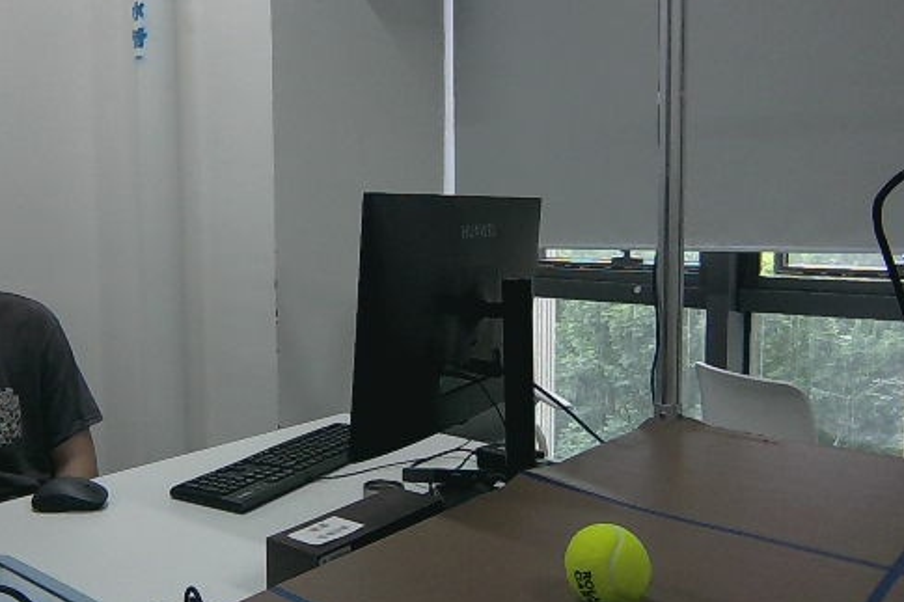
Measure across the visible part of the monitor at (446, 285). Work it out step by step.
Real size ≈ 31.3 cm
Edge pixels: (442, 430), (450, 196)
Apparent size = √((450 − 442)² + (430 − 196)²) = 234 px
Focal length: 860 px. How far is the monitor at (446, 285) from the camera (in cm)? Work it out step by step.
Distance = focal length × real size ÷ apparent size = 860 × 31.3 ÷ 234 = 115.0 cm
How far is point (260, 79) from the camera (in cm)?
234.6
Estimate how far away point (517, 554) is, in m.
0.821
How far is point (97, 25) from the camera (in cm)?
252.1
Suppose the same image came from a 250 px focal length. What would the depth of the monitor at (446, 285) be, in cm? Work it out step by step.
Distance = focal length × real size ÷ apparent size = 250 × 31.3 ÷ 234 = 33.4 cm
